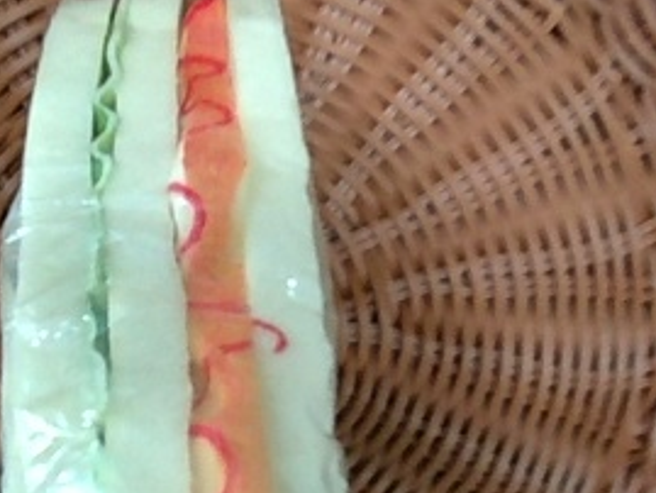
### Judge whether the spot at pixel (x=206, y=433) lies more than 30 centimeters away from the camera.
No

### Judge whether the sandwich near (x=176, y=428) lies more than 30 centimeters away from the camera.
No

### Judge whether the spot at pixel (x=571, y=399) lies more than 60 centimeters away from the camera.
No

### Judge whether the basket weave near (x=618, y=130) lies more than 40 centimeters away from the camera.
No

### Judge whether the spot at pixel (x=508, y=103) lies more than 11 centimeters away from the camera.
Yes

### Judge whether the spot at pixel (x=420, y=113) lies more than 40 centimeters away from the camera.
No

